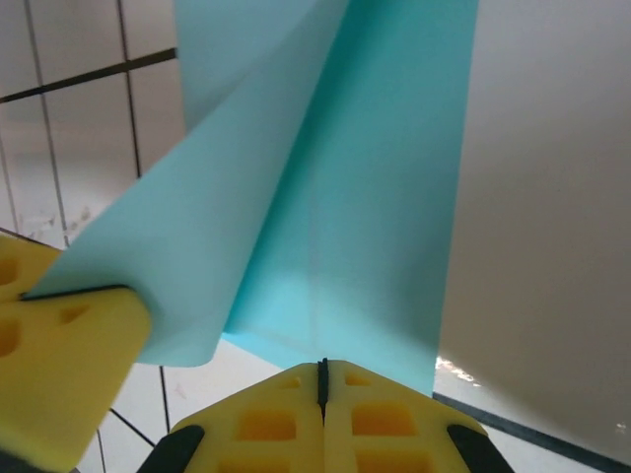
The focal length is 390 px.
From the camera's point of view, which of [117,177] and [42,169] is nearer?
[117,177]

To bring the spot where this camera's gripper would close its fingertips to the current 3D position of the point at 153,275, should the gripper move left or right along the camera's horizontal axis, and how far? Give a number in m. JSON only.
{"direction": "left", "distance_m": 0.044}

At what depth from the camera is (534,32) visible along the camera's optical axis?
7.4cm

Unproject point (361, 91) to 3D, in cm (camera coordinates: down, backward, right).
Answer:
(-3.8, -9.9, 1.2)

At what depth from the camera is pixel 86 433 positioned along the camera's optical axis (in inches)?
3.40

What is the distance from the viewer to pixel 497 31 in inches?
3.07

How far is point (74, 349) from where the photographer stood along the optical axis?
8.0 centimetres

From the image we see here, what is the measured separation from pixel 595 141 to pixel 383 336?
6.8cm

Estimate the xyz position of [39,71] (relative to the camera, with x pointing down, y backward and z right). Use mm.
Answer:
(-97, -221, -157)

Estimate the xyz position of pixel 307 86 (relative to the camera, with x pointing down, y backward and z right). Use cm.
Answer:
(-4.2, -10.6, -0.2)

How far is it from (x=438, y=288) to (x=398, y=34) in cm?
6.1

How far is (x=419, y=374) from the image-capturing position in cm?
10.5

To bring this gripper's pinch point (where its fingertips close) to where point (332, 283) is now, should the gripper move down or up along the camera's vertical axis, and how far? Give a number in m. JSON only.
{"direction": "up", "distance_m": 0.022}

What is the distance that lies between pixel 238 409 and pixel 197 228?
49mm

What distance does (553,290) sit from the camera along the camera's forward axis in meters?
0.08

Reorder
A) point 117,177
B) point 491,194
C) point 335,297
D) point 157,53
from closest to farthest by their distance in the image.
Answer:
1. point 491,194
2. point 335,297
3. point 157,53
4. point 117,177

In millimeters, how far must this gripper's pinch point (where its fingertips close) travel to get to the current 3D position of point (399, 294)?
31

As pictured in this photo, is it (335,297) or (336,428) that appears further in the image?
(335,297)

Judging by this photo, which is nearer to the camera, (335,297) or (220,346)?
(335,297)

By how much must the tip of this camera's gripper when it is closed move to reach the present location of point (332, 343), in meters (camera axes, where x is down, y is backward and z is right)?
(-0.002, -0.029, 0.003)

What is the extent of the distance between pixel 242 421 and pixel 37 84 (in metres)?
0.25

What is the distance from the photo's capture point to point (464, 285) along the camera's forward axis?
0.09 meters

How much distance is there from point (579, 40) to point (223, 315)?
0.395ft

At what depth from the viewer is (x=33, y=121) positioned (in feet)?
0.79

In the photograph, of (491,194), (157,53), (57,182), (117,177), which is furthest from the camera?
(57,182)

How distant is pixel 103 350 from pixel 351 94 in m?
0.09

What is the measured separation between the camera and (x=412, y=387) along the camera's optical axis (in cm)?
10.7
